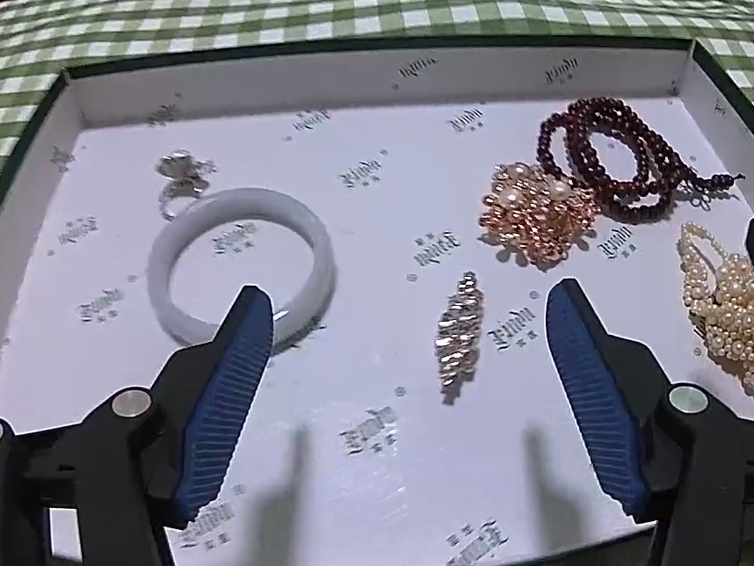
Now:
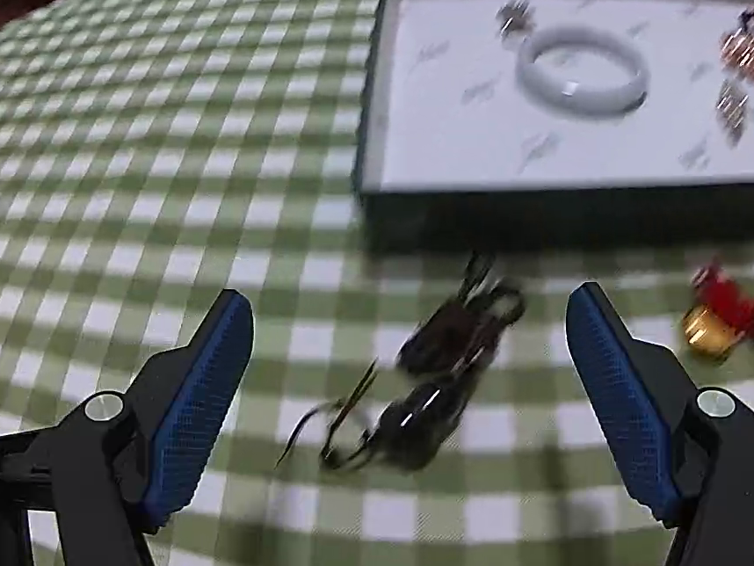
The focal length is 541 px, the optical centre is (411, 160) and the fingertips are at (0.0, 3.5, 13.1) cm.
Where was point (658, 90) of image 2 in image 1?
[344, 301]
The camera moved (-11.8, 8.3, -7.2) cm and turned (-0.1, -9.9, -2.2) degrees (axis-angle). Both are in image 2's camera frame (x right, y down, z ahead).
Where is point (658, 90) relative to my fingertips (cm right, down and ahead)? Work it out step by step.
Match in image 1: (344, 301)
Lens distortion: too large to triangulate
Depth by eye: about 25.8 cm
Right of the camera: about 12.8 cm
Down from the camera: about -3.6 cm
Offset = (right, down, depth) - fingertips = (12.8, -3.6, 25.8) - (0.0, 3.5, 13.1) = (12.8, -7.1, 12.7) cm
Between the fingers? no
